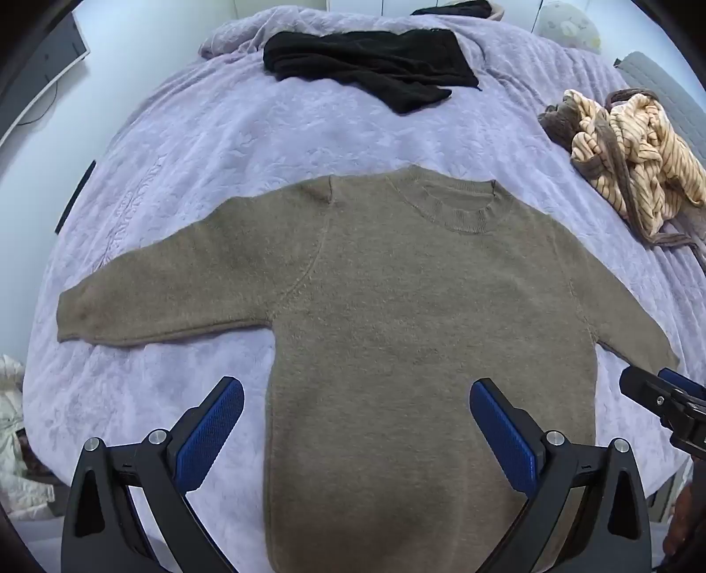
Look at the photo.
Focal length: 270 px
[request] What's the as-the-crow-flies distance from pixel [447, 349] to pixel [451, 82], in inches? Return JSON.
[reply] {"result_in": 22.9}
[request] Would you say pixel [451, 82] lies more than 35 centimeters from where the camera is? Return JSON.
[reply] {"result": true}
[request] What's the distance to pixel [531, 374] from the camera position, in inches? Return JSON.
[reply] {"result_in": 9.5}
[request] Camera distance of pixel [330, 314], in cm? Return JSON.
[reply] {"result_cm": 25.4}
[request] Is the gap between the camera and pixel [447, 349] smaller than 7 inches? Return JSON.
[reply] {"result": false}
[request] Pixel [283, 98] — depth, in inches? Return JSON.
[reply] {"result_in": 15.0}
